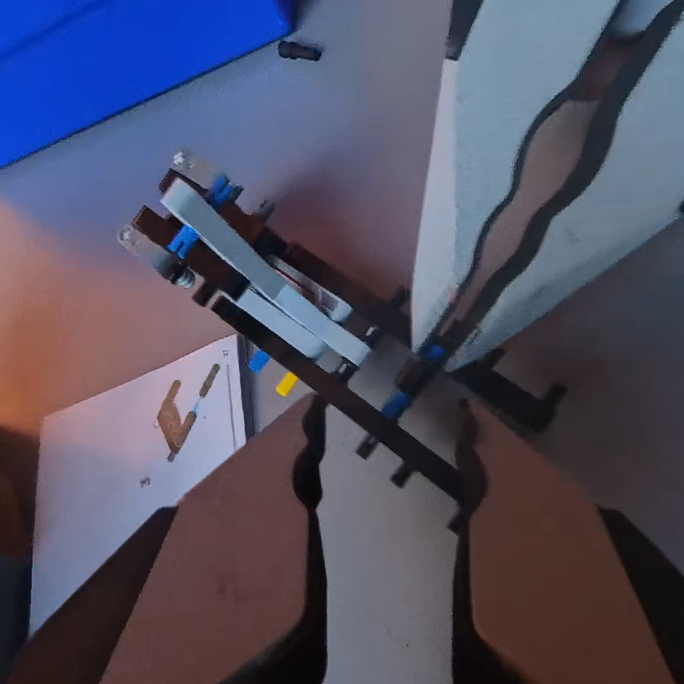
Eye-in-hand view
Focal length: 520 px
Input: Between the open instruction booklet at (133, 469) and the lego model at (268, 287), which is further from where the shot was taken?
Output: open instruction booklet
Input: Which lies at a shorter distance from the camera: the point at (456, 45) or the point at (421, 577)?
Output: point at (456, 45)
Input: dist the point at (248, 525) to the open instruction booklet at (133, 469), in metres? Leave out the unit.
Output: 0.176
